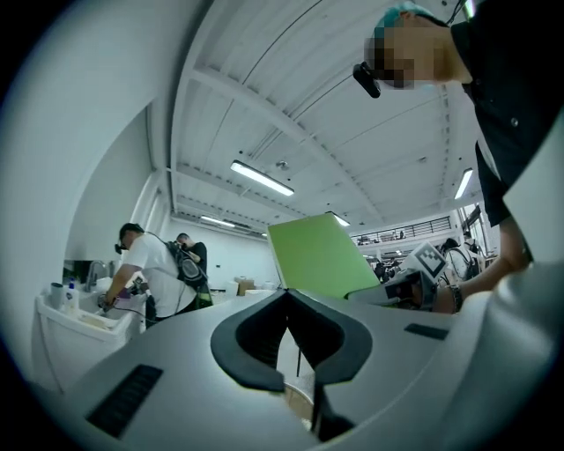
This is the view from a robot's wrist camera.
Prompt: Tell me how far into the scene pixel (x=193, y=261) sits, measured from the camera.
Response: Pixel (x=193, y=261) sits about 0.89 m away.

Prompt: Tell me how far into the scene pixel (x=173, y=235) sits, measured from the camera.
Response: Pixel (x=173, y=235) sits about 3.87 m away.

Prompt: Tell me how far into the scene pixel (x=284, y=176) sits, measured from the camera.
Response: Pixel (x=284, y=176) sits about 2.48 m away.

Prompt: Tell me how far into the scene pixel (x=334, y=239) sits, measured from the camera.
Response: Pixel (x=334, y=239) sits about 0.25 m away.

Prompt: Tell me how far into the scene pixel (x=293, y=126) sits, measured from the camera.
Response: Pixel (x=293, y=126) sits about 1.37 m away.

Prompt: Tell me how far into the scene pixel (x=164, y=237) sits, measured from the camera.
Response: Pixel (x=164, y=237) sits about 3.57 m away.

